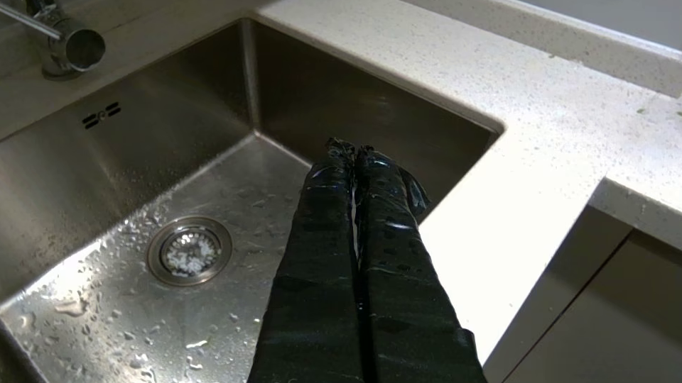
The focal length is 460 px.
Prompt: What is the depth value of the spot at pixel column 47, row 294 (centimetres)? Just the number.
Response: 56.5

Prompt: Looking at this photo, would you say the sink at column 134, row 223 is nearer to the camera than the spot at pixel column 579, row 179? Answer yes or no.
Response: no

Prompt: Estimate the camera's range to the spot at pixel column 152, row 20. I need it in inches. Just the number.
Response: 24.8

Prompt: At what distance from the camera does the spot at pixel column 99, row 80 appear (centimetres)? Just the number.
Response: 53.9

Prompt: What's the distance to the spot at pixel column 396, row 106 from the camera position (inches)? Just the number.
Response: 22.9

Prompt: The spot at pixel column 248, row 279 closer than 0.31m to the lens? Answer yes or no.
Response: no

